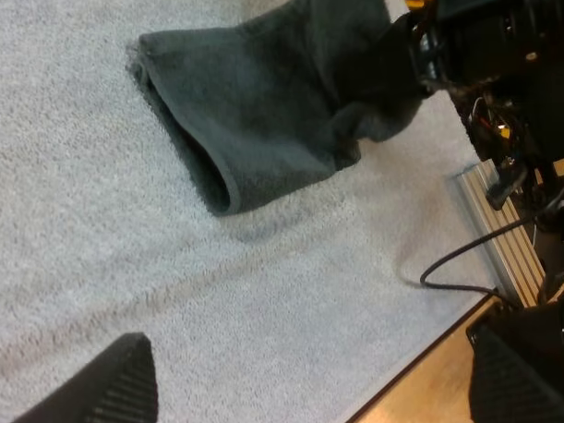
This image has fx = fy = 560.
spatial distance the towel at (262, 123) to the spot at pixel (484, 136): 92.0 centimeters
depth of the towel at (262, 123): 43.5 centimeters
estimated depth of the spot at pixel (341, 183): 49.5 centimeters
measured distance the spot at pixel (449, 285) to the spot at pixel (196, 36): 32.5 centimeters
more distant of the spot at pixel (484, 136) / the spot at pixel (26, 380): the spot at pixel (484, 136)
Euclidean the spot at pixel (554, 242)–the spot at pixel (107, 187): 107.4 centimeters
shallower of the spot at pixel (449, 285) and the spot at pixel (107, 187): the spot at pixel (107, 187)
